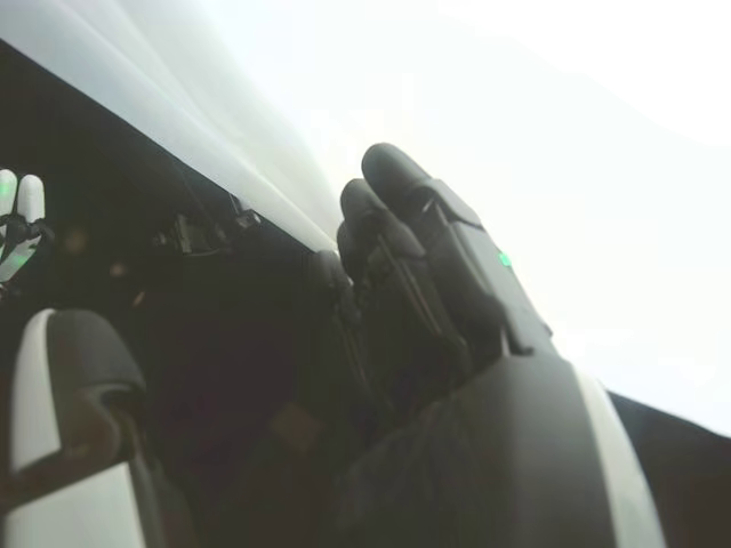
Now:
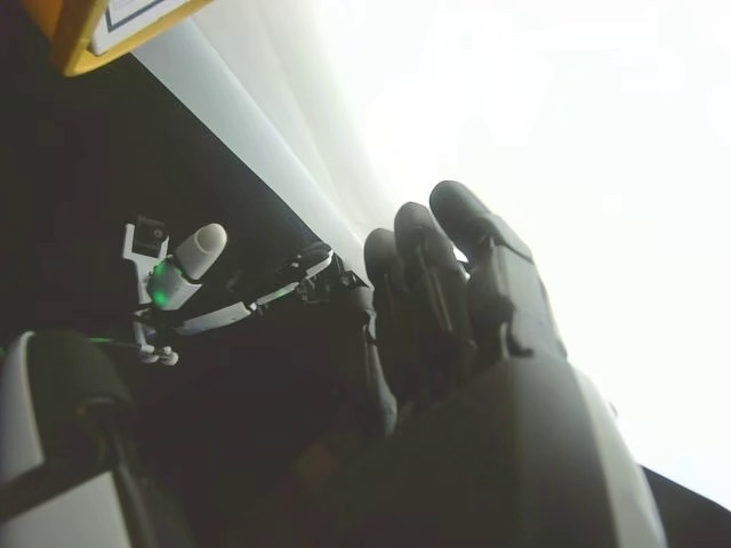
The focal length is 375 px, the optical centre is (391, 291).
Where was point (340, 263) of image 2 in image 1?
[237, 202]
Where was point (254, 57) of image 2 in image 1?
out of view
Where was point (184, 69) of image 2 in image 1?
out of view
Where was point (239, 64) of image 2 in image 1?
out of view
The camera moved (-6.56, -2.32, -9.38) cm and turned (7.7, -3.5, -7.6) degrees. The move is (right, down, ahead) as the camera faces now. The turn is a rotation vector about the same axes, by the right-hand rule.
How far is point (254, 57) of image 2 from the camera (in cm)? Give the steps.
Match in image 1: out of view, so can't triangulate
Depth by eye: about 39.0 cm
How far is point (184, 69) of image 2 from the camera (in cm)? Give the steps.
Match in image 1: out of view, so can't triangulate
Depth by eye: about 39.0 cm
